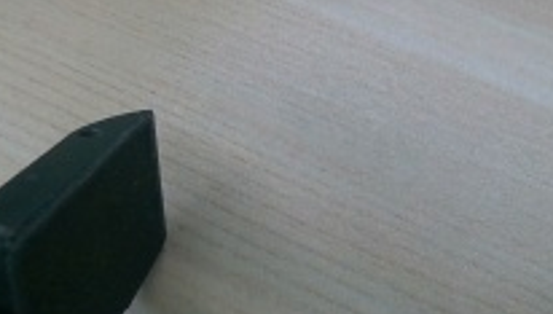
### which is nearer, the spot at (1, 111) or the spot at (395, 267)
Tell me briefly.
The spot at (395, 267).

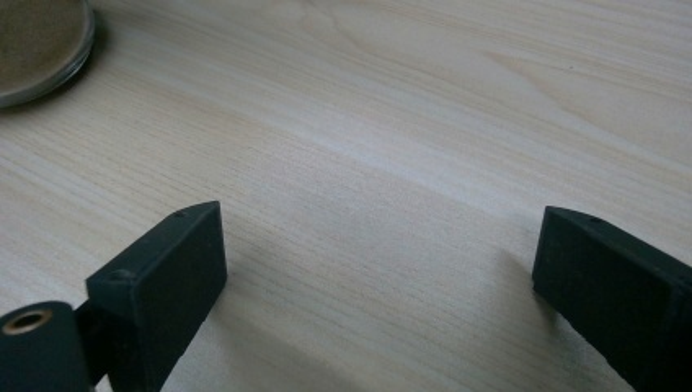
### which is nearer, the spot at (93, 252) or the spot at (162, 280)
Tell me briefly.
The spot at (162, 280).

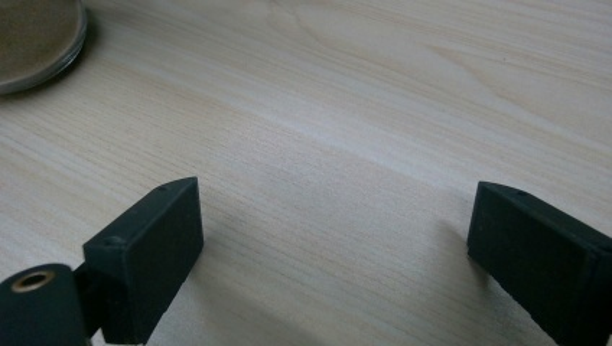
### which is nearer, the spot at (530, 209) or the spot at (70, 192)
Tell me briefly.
The spot at (530, 209).

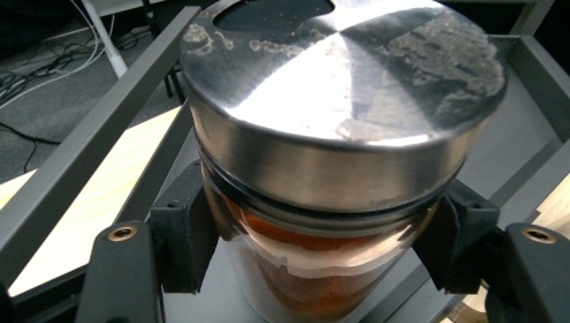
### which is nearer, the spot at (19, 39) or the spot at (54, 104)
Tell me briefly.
The spot at (54, 104).

